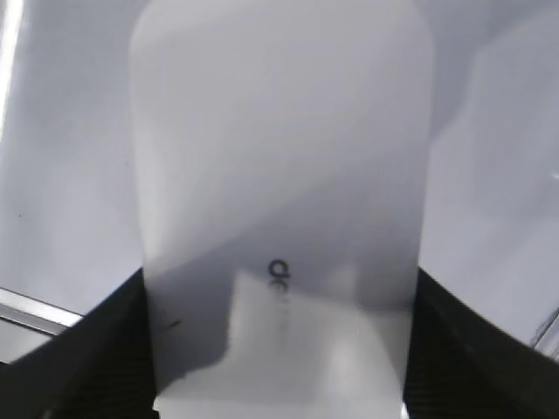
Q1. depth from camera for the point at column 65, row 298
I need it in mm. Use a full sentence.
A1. In this image, the depth of the point at column 65, row 298 is roughly 239 millimeters.

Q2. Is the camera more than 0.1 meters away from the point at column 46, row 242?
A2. Yes.

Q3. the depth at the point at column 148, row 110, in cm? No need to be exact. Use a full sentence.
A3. Looking through the camera, the point at column 148, row 110 is about 8 centimeters away.

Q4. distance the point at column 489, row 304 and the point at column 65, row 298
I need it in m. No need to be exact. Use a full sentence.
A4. A string stretched from the point at column 489, row 304 to the point at column 65, row 298 would measure 0.23 meters.

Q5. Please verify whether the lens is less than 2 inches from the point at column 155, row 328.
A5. No.

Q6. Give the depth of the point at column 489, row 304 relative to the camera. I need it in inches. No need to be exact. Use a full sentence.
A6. The range from the camera to the point at column 489, row 304 is 9 inches.

